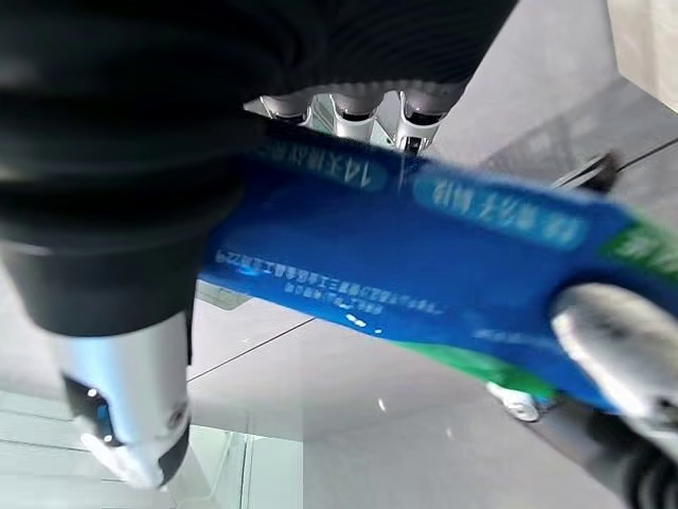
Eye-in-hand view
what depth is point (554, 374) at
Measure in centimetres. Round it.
Maybe 11 cm.
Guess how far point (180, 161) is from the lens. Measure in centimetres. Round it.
About 6 cm from the camera.
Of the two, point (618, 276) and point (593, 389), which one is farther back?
I'd go with point (593, 389).
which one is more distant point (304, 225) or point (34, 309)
Point (304, 225), by depth.
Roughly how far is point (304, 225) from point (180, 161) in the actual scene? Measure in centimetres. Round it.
It comes to 5 cm.
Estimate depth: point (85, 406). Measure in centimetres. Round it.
I'd say 8 cm.
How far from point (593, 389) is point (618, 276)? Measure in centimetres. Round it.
approx 4 cm
